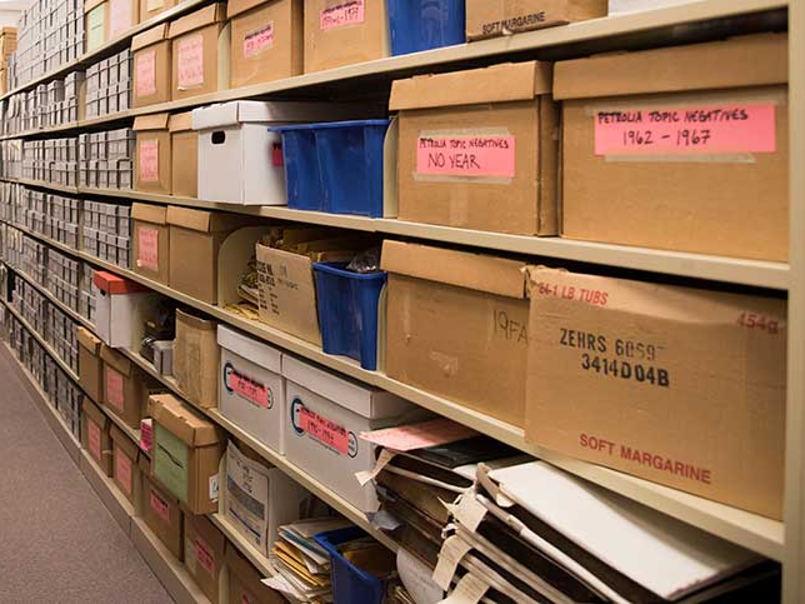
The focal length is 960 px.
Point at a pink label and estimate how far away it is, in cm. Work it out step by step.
Position in the image: (686, 130)
Edges: (594, 134), (775, 126)
Size in the image = √((775 − 594)² + (134 − 126)²) = 181 px
True size ≈ 23.0 cm
Distance from the camera = focal length × true size / size in the image = 960 × 23.0 / 181 = 122.0 cm
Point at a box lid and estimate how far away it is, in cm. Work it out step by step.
Position in the image: (676, 69)
Edges: (556, 81), (786, 56)
Size in the image = √((786 − 556)² + (81 − 56)²) = 231 px
True size ≈ 29.1 cm
Distance from the camera = focal length × true size / size in the image = 960 × 29.1 / 231 = 120.9 cm
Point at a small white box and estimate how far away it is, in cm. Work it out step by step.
Position in the image: (336, 428)
Edges: (289, 355), (378, 508)
Size in the image = √((378 − 289)² + (508 − 355)²) = 177 px
True size ≈ 35.7 cm
Distance from the camera = focal length × true size / size in the image = 960 × 35.7 / 177 = 193.6 cm
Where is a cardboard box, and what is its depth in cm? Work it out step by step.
Position in the image: (663, 383)
Edges: (530, 323), (783, 440)
Size in the image = √((783 − 530)² + (440 − 323)²) = 279 px
True size ≈ 35.3 cm
Distance from the camera = focal length × true size / size in the image = 960 × 35.3 / 279 = 121.5 cm
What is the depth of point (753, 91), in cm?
115.1
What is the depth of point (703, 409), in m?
1.181
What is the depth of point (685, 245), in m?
1.220
